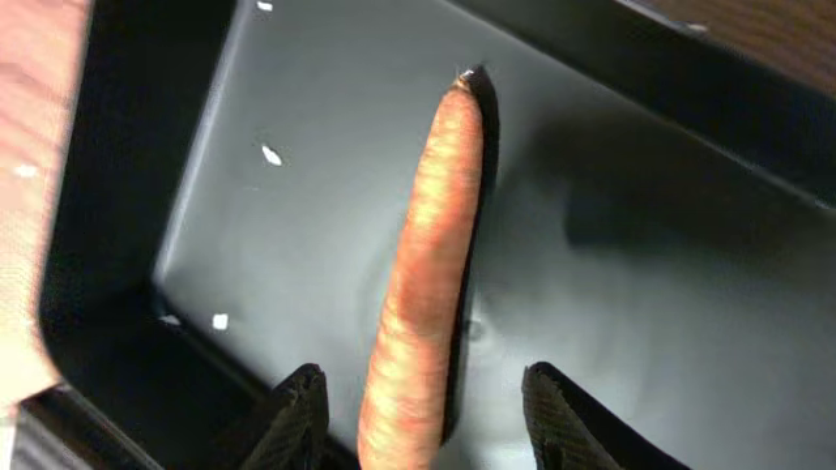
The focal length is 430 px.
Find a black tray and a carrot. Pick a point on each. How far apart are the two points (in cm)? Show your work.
Black tray: pixel (655, 266), depth ≈ 11.6 cm
Carrot: pixel (401, 411), depth ≈ 13.1 cm
Offset in the image plane ≈ 8.4 cm
Depth offset = 13.1 - 11.6 = 1.5 cm
Total distance = sqrt(offset in the image plane^2 + depth offset^2) = sqrt(8.4^2 + 1.5^2) = 8.5 cm
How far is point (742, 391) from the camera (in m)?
0.115
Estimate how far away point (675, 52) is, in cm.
10.6
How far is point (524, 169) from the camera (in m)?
0.123
